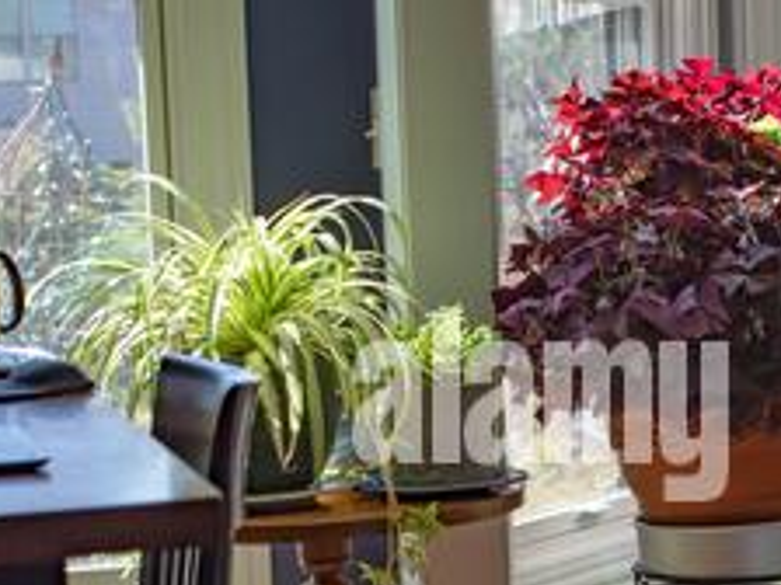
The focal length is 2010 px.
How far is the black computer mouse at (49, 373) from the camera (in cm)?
210.0
